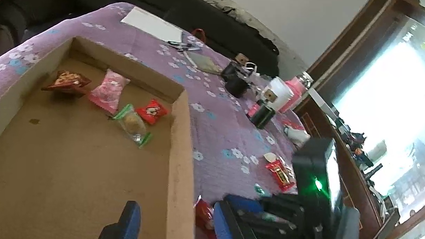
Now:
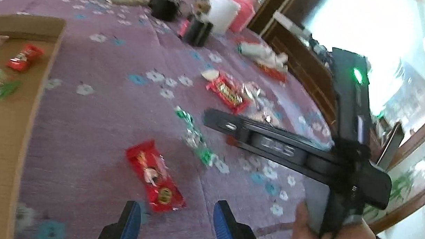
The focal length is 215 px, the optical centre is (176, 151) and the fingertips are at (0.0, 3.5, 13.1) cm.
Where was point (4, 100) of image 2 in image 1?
[143, 148]
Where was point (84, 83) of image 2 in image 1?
[196, 149]
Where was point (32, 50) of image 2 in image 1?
[159, 107]
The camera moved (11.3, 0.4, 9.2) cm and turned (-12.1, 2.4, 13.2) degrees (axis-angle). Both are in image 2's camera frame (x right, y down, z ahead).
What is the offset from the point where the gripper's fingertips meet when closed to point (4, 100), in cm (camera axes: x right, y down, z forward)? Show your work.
Same point in image 1: (143, 148)
Lens distortion: too large to triangulate
Depth ~ 15.6 cm
Right of the camera ~ -17.0 cm
Down from the camera ~ -5.0 cm
From the fingertips = (right, down, depth) - fingertips = (-17.0, -5.0, 15.6) - (0.0, 3.5, 13.1) = (-17.0, -8.5, 2.5) cm
Would closing now pinch that exact spot? no
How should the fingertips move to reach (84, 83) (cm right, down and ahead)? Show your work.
Same point in image 1: (196, 149)
Lens distortion: too large to triangulate
Depth ~ 21.9 cm
Right of the camera ~ -10.5 cm
Down from the camera ~ -7.7 cm
From the fingertips = (right, down, depth) - fingertips = (-10.5, -7.7, 21.9) - (0.0, 3.5, 13.1) = (-10.5, -11.2, 8.8) cm
Would closing now pinch that exact spot? no
